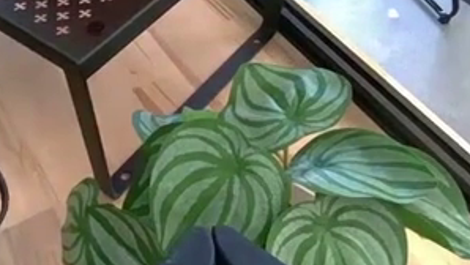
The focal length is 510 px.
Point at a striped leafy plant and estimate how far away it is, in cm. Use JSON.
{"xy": [287, 188], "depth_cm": 19.6}
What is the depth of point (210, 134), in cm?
20.7
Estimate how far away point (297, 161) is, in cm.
20.0
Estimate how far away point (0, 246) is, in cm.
33.7
